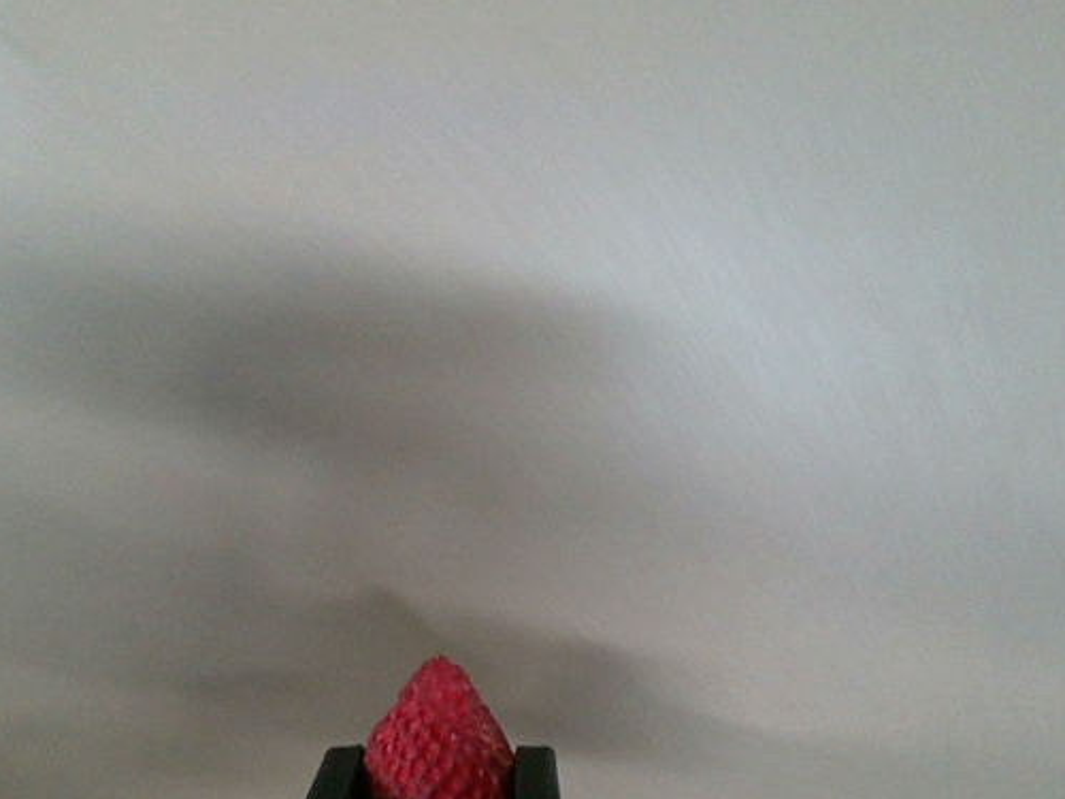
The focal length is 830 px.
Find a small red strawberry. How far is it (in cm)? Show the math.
Position in the image: (439, 755)
Endpoints: (368, 782), (513, 768)
Size in pixels = √((513 − 368)² + (782 − 768)²) = 146 px
Physical size ≈ 2.5 cm
Distance = focal length × physical size ÷ size in pixels = 830 × 2.5 ÷ 146 = 14.2 cm
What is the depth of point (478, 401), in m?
0.19
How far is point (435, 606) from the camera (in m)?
0.20
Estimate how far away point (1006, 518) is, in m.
0.19
